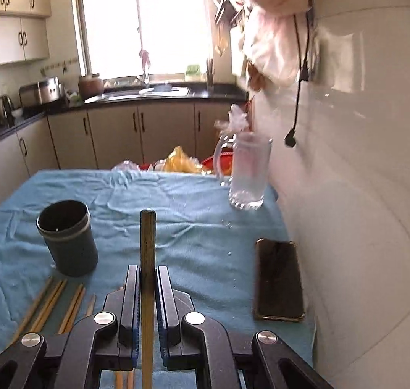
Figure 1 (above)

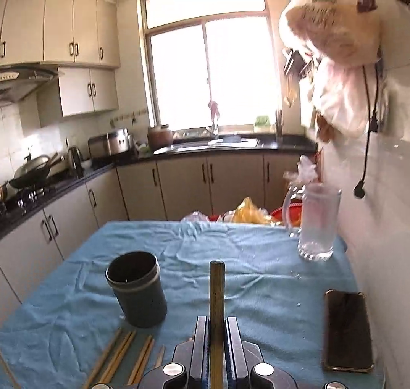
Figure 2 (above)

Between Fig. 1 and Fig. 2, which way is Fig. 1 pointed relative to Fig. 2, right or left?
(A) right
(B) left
A
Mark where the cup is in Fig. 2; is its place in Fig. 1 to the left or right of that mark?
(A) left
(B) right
A
